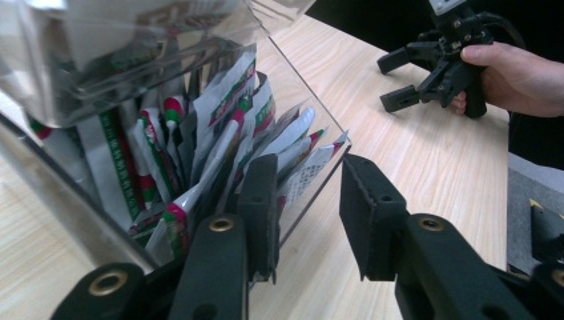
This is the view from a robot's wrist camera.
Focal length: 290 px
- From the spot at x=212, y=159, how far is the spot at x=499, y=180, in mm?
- 327mm or so.
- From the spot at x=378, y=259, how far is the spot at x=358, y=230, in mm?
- 10mm or so.
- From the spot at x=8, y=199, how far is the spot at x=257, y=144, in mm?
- 178mm or so.
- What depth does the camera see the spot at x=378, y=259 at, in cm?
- Somewhere near 7.9cm.
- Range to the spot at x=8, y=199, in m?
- Close to 0.192m.
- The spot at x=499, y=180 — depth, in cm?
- The depth is 30.8cm.
